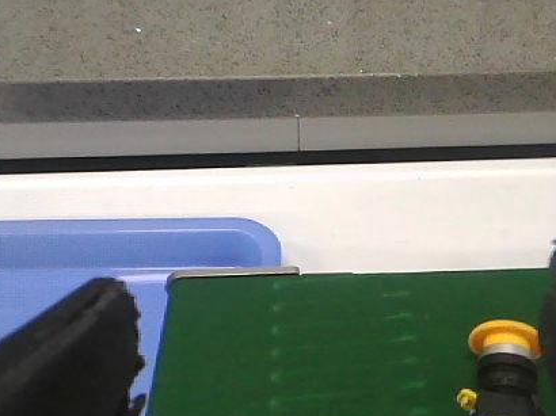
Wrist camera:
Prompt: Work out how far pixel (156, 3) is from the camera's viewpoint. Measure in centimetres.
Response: 59.9 centimetres

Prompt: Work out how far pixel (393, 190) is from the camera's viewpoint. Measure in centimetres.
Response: 55.1 centimetres

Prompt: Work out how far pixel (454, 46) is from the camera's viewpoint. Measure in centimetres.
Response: 52.9 centimetres

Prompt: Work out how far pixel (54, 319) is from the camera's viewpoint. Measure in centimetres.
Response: 9.4 centimetres

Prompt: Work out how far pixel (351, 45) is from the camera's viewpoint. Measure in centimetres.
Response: 53.9 centimetres

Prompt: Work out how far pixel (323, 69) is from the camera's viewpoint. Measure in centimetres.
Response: 51.6 centimetres

